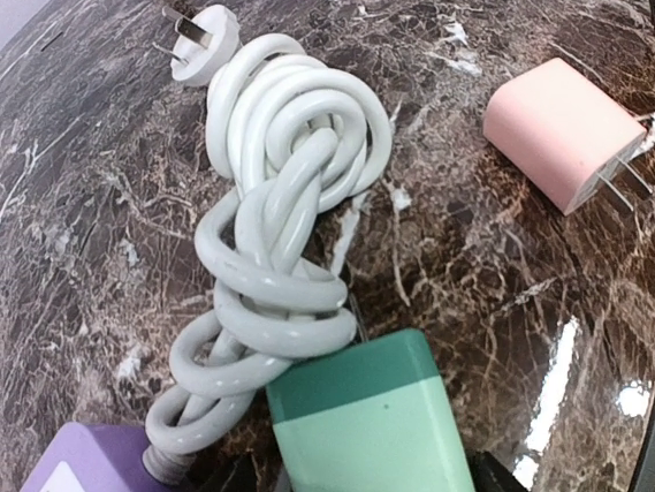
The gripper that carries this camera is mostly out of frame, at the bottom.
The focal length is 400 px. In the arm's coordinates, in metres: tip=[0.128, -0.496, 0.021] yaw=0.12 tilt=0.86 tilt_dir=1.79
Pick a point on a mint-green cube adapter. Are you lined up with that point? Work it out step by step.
Mint-green cube adapter: pixel (366, 430)
Spot straight below the gripper: (364, 474)
Error right in the image ≈ 0.002 m
Error up in the image ≈ 0.012 m
Image right, in the arm's axes = (cos(yaw), sin(yaw)) = (cos(0.12), sin(0.12)) = (0.993, 0.120)
Image up, in the arm's axes = (-sin(yaw), cos(yaw)) = (-0.120, 0.993)
Move = error right * image right + error up * image up = 0.002 * (0.993, 0.120) + 0.012 * (-0.120, 0.993) = (0.001, 0.012) m
Target = tip + move = (0.128, -0.496) + (0.001, 0.012) = (0.129, -0.484) m
Length of the move = sqrt(0.001^2 + 0.012^2) = 0.012 m
Lined up (within 0.02 m)? 0.012 < 0.02, so yes
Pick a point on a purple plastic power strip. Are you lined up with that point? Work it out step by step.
Purple plastic power strip: pixel (100, 489)
Spot straight below the gripper: (364, 474)
Error right in the image ≈ -0.068 m
Error up in the image ≈ -0.010 m
Image right, in the arm's axes = (cos(yaw), sin(yaw)) = (cos(0.12), sin(0.12)) = (0.993, 0.120)
Image up, in the arm's axes = (-sin(yaw), cos(yaw)) = (-0.120, 0.993)
Move = error right * image right + error up * image up = -0.068 * (0.993, 0.120) + (-0.010) * (-0.120, 0.993) = (-0.066, -0.018) m
Target = tip + move = (0.128, -0.496) + (-0.066, -0.018) = (0.062, -0.514) m
Length of the move = sqrt((-0.066)^2 + (-0.018)^2) = 0.068 m
Lined up (within 0.02 m)? 0.068 >= 0.02, so no
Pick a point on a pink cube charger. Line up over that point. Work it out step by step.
Pink cube charger: pixel (568, 136)
Spot straight below the gripper: (364, 474)
Error right in the image ≈ 0.066 m
Error up in the image ≈ 0.088 m
Image right, in the arm's axes = (cos(yaw), sin(yaw)) = (cos(0.12), sin(0.12)) = (0.993, 0.120)
Image up, in the arm's axes = (-sin(yaw), cos(yaw)) = (-0.120, 0.993)
Move = error right * image right + error up * image up = 0.066 * (0.993, 0.120) + 0.088 * (-0.120, 0.993) = (0.055, 0.095) m
Target = tip + move = (0.128, -0.496) + (0.055, 0.095) = (0.183, -0.401) m
Length of the move = sqrt(0.055^2 + 0.095^2) = 0.110 m
Already lined up (within 0.02 m)? 0.110 >= 0.02, so no
